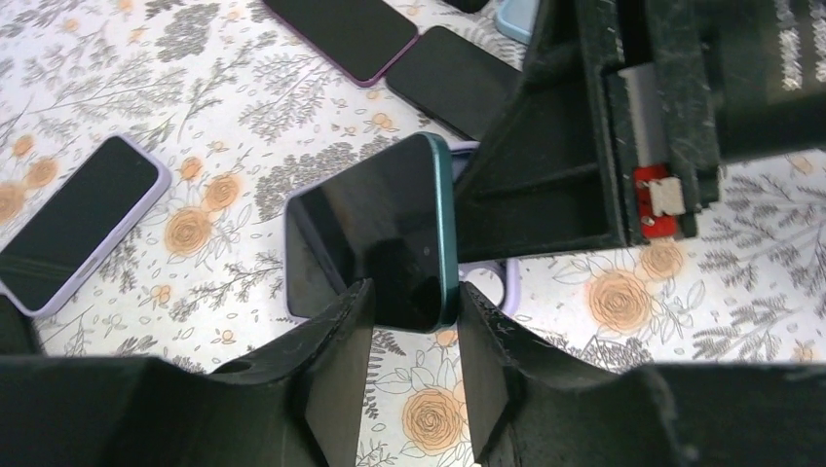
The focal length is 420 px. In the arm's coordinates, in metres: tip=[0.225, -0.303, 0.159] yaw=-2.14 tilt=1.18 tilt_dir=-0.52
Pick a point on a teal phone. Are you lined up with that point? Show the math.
Teal phone: at (390, 233)
Where the gripper would land if lowered vertically: (410, 292)
Offset right in the image: about -0.008 m
Offset up in the image: about 0.022 m
Image right, in the arm's axes = (cos(yaw), sin(yaw)) = (cos(-2.14), sin(-2.14)) = (-0.539, -0.842)
Image up, in the arm's axes = (-sin(yaw), cos(yaw)) = (0.842, -0.539)
Move = offset right * image right + offset up * image up = -0.008 * (-0.539, -0.842) + 0.022 * (0.842, -0.539) = (0.023, -0.005) m
Target = tip + move = (0.225, -0.303) + (0.023, -0.005) = (0.248, -0.308) m
Length of the move = sqrt(0.023^2 + (-0.005)^2) = 0.024 m
Lined up (within 0.02 m)? 0.024 >= 0.02, so no
